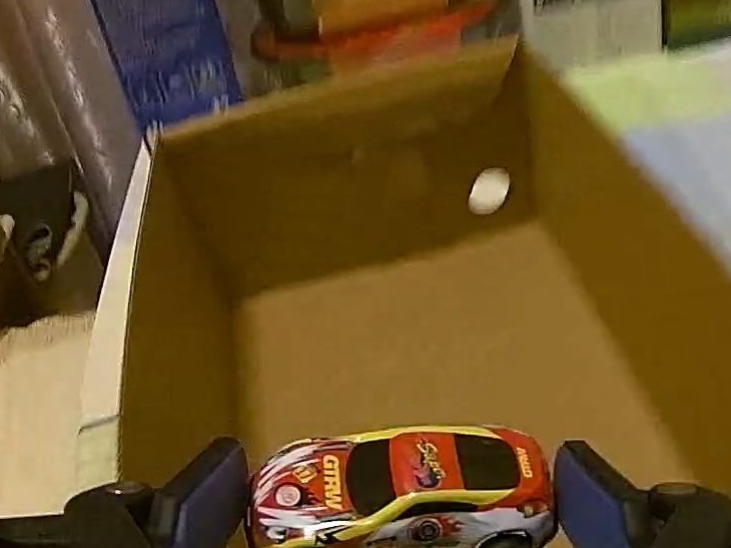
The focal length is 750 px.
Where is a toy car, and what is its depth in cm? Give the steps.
Pixel: (390, 498)
Opposite edges: (248, 518), (551, 489)
Apparent span = √((551 - 248)² + (518 - 489)²) = 304 px
True span ≈ 5.8 cm
Distance = focal length × true span / apparent span = 750 × 5.8 / 304 = 14.3 cm
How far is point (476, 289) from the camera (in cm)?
43.8
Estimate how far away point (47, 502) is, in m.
0.699
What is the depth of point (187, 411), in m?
0.309
